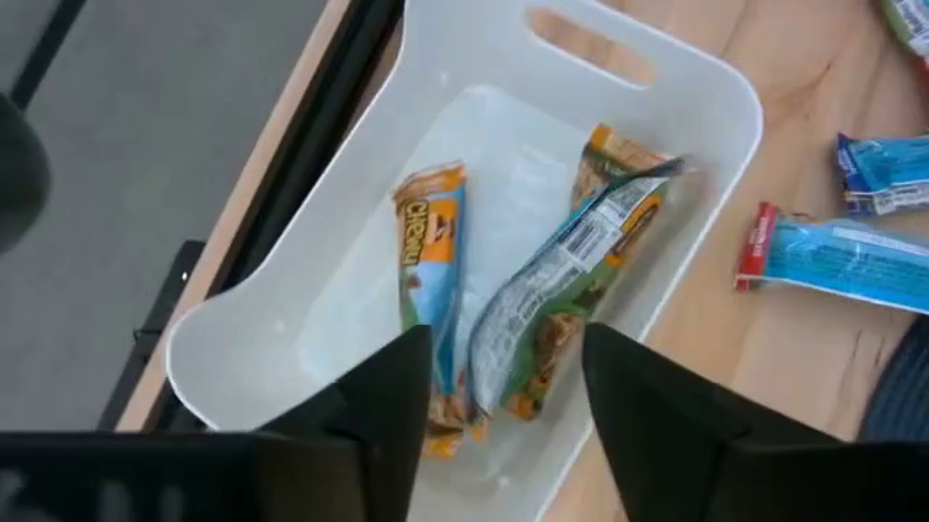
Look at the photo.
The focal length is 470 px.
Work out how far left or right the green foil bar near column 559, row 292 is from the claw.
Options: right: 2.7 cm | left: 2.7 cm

right: 2.7 cm

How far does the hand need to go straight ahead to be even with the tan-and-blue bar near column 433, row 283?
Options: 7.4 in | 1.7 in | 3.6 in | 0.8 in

3.6 in

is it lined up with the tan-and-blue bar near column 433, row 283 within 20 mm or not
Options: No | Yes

No

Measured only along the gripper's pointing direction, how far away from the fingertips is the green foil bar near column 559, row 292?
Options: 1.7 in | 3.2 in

3.2 in

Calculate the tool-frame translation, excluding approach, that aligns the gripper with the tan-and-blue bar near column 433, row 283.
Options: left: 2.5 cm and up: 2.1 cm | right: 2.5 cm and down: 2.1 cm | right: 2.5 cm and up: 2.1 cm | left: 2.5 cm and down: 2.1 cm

left: 2.5 cm and down: 2.1 cm

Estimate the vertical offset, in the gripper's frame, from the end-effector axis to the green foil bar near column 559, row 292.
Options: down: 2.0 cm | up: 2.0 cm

down: 2.0 cm

